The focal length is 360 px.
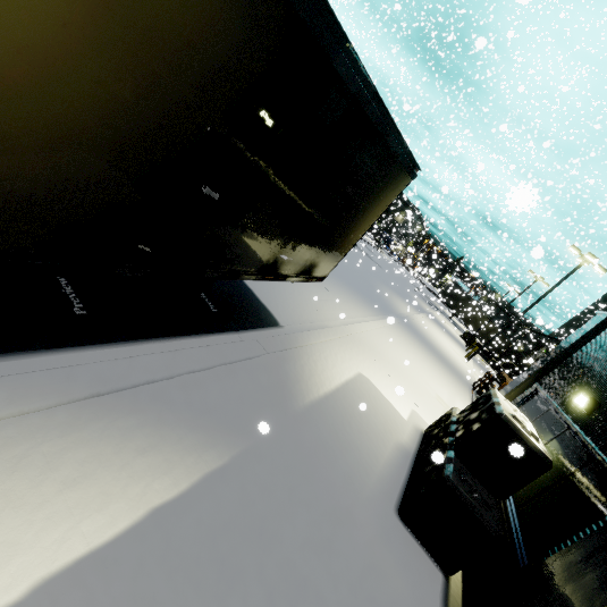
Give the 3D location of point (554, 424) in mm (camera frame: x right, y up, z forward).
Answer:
(5011, -2433, 7482)

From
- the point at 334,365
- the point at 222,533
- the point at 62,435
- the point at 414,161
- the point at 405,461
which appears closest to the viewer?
the point at 62,435

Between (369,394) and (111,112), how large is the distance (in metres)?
7.19

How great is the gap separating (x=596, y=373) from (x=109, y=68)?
9.50 metres

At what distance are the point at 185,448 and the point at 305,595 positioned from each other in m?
1.68

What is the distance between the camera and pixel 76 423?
9.63 ft

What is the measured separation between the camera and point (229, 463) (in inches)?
148

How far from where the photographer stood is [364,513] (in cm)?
476

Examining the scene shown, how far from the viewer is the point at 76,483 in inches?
103

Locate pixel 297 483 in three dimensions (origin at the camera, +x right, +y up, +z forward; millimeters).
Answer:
(-72, -2113, 4279)

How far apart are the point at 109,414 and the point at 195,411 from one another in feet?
3.21

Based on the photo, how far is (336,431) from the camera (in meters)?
5.85

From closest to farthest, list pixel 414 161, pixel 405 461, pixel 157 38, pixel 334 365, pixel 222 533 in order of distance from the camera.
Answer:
pixel 157 38 < pixel 222 533 < pixel 414 161 < pixel 405 461 < pixel 334 365

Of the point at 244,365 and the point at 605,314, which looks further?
the point at 605,314

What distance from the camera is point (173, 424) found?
11.9ft

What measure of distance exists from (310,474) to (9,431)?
3209 millimetres

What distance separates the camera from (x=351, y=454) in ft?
18.5

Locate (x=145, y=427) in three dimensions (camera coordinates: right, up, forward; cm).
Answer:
(-149, -117, 339)

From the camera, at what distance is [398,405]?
891 cm

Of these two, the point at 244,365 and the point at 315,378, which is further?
the point at 315,378

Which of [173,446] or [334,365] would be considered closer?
[173,446]

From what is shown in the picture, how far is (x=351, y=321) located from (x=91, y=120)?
11.0 m

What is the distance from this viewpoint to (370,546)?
14.3 feet
